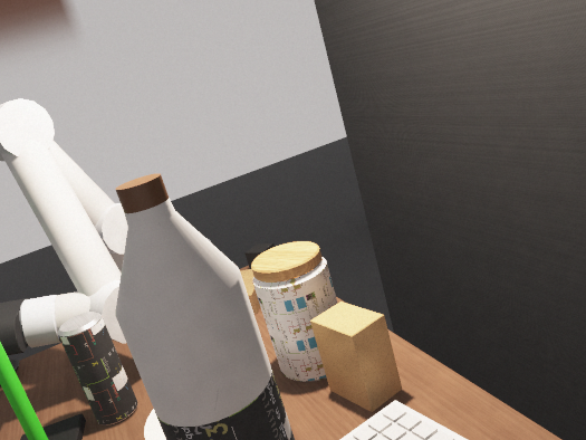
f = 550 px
Query: Work out how far the box at (357, 354) is from the camera's viewpoint. Report lengths in inches. No need to be exact. Format: JSON
Result: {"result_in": 21}
Query: Work out how far the can at (98, 367) is from the camera's viewpoint. Report lengths in inches. No need to be exact. Format: JSON
Result: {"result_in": 25}
Query: Work out how far the bottle at (205, 364) is from the camera's viewpoint. Report lengths in inches. No need to be exact. Format: JSON
Result: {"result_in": 13}
Query: Work out how far the spot at pixel (315, 296) is from the camera's viewpoint. Report lengths in inches. No need to be exact. Format: JSON
Result: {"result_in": 24}
Query: Work out how far the jar at (294, 304) is from the camera's viewpoint. Report lengths in inches. No need to be exact. Format: JSON
Result: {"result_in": 24}
